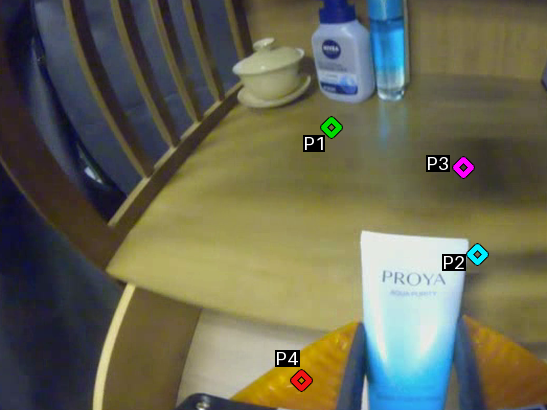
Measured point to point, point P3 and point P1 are 144 mm apart.
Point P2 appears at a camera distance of 184 mm.
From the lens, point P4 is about 89 mm away.
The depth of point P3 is 243 mm.
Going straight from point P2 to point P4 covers 156 mm.
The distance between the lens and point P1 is 335 mm.
